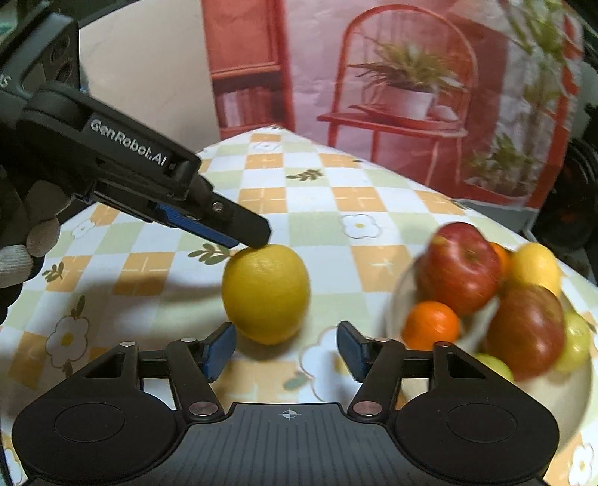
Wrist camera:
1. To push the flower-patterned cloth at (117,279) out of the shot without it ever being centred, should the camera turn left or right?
Right.
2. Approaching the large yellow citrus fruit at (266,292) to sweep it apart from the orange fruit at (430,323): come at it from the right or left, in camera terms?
Right.
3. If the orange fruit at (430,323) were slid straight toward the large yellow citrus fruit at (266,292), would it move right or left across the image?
Left.
